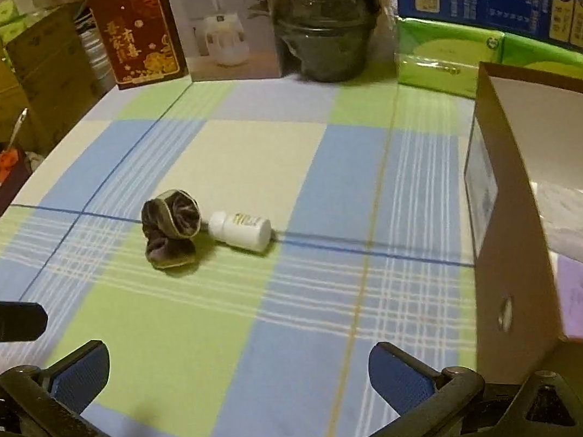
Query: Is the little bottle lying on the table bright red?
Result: No, the little bottle lying on the table is white.
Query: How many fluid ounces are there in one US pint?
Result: There are 16 US fluid ounces in one US pint.
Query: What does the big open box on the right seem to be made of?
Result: Brown cardboard
Query: Find the depth of the dark fabric scrunchie at (171, 233). I need it in m. Leave out the unit.
Result: 0.311
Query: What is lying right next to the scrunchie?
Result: A small white bottle
